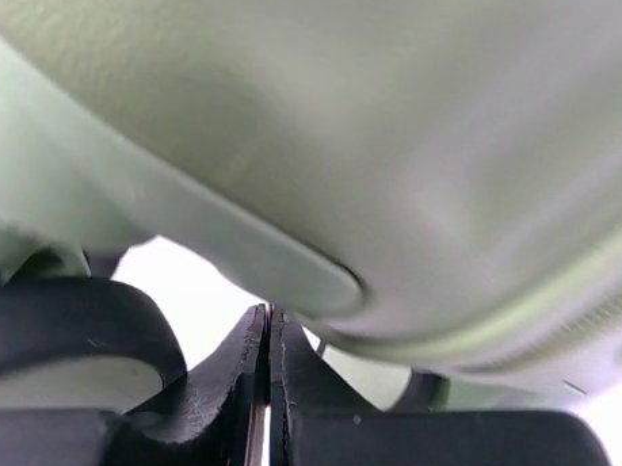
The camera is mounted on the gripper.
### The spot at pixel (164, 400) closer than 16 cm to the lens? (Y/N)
Y

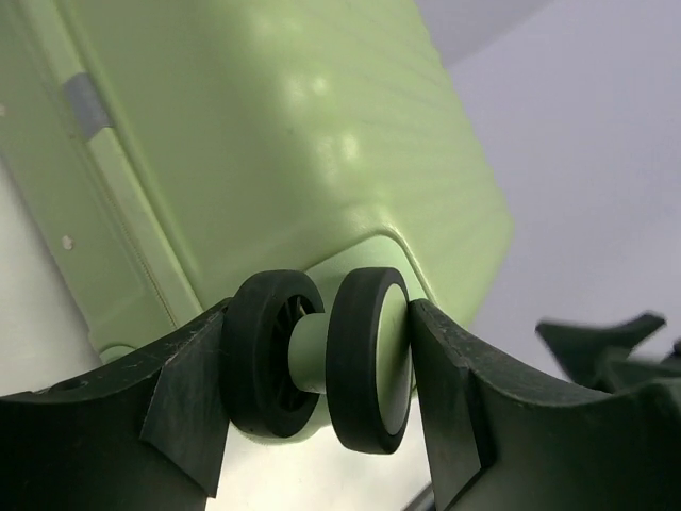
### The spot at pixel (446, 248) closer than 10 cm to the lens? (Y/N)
N

